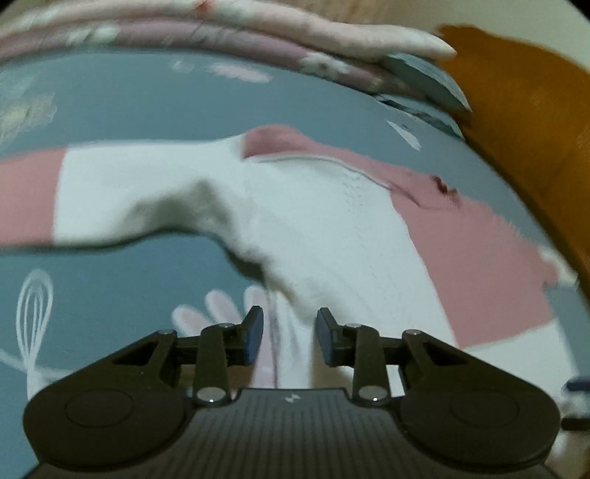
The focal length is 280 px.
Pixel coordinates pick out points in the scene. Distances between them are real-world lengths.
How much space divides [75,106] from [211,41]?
52.8 centimetres

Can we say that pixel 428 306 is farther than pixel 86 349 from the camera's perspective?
Yes

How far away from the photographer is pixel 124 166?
0.194 metres

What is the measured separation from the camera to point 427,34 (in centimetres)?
67.2

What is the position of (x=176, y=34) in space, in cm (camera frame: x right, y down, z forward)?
(-33.3, -61.7, 55.8)

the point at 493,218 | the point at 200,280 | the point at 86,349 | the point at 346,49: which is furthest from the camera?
the point at 346,49

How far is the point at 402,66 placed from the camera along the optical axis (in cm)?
72.5

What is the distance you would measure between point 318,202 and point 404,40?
84.2cm

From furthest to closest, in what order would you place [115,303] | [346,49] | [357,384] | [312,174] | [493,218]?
[346,49], [493,218], [312,174], [115,303], [357,384]

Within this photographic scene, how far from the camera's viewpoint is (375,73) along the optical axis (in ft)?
2.547

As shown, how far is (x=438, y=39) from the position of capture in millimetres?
665

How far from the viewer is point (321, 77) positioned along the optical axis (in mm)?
751

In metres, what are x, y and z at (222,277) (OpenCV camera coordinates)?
(-0.046, 0.018, 0.175)

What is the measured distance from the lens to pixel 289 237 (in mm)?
193

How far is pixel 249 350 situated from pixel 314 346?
64 millimetres

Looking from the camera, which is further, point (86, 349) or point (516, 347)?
point (516, 347)

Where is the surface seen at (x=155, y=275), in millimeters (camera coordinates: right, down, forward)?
(-86, 17, 158)

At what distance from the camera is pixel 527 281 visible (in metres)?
0.302

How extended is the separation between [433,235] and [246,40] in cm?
74.6

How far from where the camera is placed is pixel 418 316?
193 mm

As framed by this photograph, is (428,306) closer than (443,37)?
Yes

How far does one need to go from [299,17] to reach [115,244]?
844 millimetres

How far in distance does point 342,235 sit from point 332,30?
0.794m
